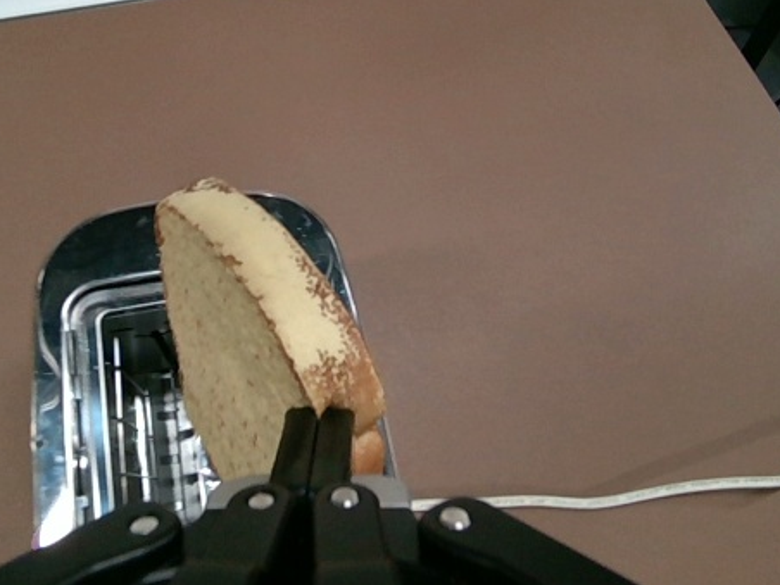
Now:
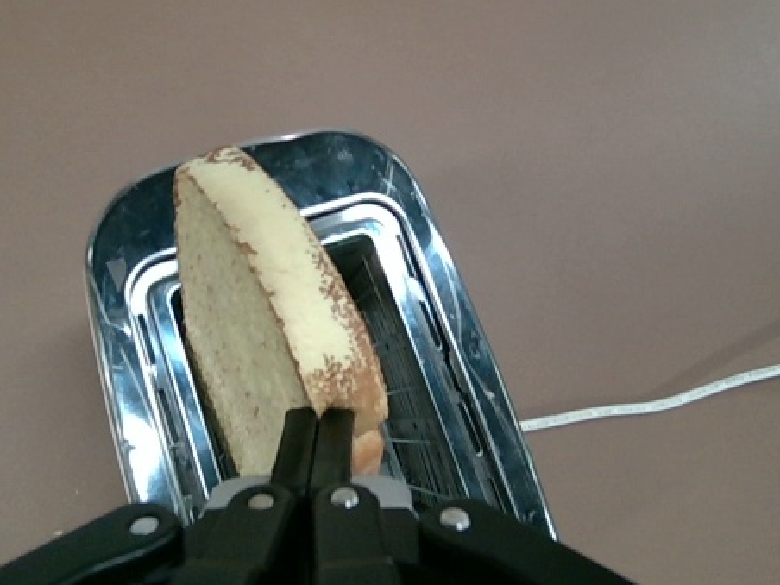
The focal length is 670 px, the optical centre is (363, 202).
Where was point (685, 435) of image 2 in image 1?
[619, 537]
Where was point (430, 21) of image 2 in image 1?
[418, 113]
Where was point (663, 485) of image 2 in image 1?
out of view
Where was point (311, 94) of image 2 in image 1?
[297, 167]
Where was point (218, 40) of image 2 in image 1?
[221, 112]
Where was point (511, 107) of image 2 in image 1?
[483, 198]
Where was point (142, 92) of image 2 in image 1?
[146, 150]
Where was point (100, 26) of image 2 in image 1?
[121, 90]
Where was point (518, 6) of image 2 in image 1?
[503, 106]
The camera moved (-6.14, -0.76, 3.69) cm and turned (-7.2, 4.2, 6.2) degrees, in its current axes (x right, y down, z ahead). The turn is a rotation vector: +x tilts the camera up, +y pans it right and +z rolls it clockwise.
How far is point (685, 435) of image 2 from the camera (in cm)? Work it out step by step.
In image 1: (619, 537)
Lens distortion: small
Without the rotation = (619, 537) rotated by (7.2, -4.2, -6.2) degrees = (581, 406)
Shift in x = 581 - 685 = -104 px
Pixels from centre = 581 - 363 = 218 px
Depth = (focal length × move right - pixels from centre × move ahead) / shift = (670 × (-6.14) - 218 × 3.69) / (-104) = (-4113.8 - 804.42) / (-104) = -4918.22 / (-104) = 47.3 cm
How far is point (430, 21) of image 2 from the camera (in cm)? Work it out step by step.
In image 1: (418, 113)
Lens distortion: small
Without the rotation = (418, 113) rotated by (7.2, -4.2, -6.2) degrees = (355, 23)
Shift in x = 355 - 430 = -75 px
Pixels from centre = 355 - 363 = -8 px
Depth = (focal length × move right - pixels from centre × move ahead) / shift = (670 × (-6.14) - (-8) × 3.69) / (-75) = (-4113.8 - (-29.52)) / (-75) = -4084.28 / (-75) = 54.5 cm
